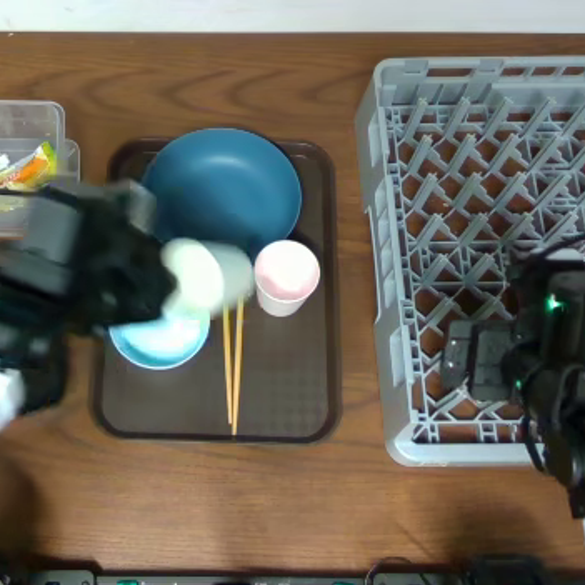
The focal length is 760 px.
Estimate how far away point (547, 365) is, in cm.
58.0
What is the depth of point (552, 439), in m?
0.500
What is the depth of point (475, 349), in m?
0.636
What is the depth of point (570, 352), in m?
0.525
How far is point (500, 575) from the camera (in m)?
0.686
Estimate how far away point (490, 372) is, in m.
0.640
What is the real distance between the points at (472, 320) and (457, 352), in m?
0.031
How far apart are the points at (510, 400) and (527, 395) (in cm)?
7.0
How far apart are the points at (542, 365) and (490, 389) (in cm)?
7.0
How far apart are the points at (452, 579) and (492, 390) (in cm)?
19.6
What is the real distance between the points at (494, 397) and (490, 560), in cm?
17.2
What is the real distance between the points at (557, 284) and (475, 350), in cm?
12.2
